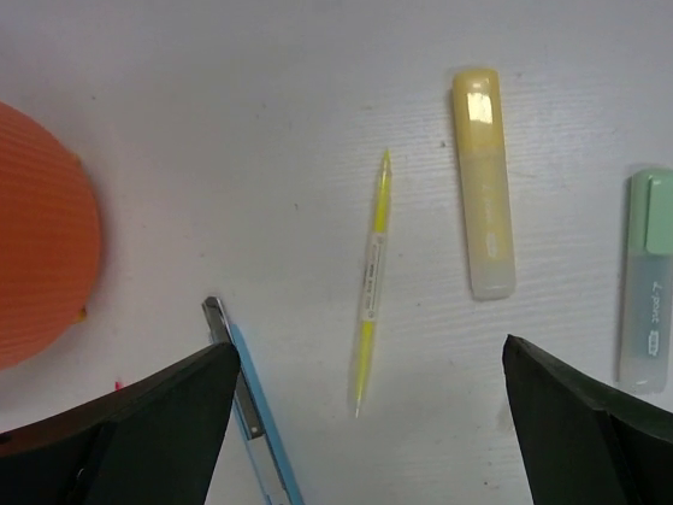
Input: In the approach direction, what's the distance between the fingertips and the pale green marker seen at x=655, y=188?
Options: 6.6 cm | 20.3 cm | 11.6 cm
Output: 11.6 cm
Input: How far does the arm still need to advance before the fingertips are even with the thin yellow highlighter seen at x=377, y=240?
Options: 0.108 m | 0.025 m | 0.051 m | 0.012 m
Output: 0.108 m
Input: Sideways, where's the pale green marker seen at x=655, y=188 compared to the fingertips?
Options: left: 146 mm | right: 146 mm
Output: right: 146 mm
